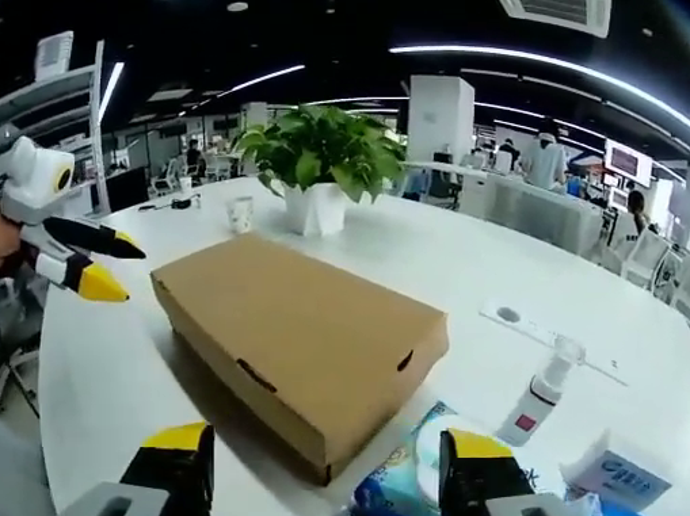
For the surface at column 368, row 336 versus the blue wipes pack @ column 416, row 497, the deeper object is the surface at column 368, row 336.
Depth comparison of the surface at column 395, row 366 and the surface at column 331, row 190: the farther is the surface at column 331, row 190.
Of the spray bottle @ column 540, row 389 and the surface at column 511, row 346, nearest the camera position is the spray bottle @ column 540, row 389.
The surface at column 542, row 343 is at a depth of 33.0 cm.
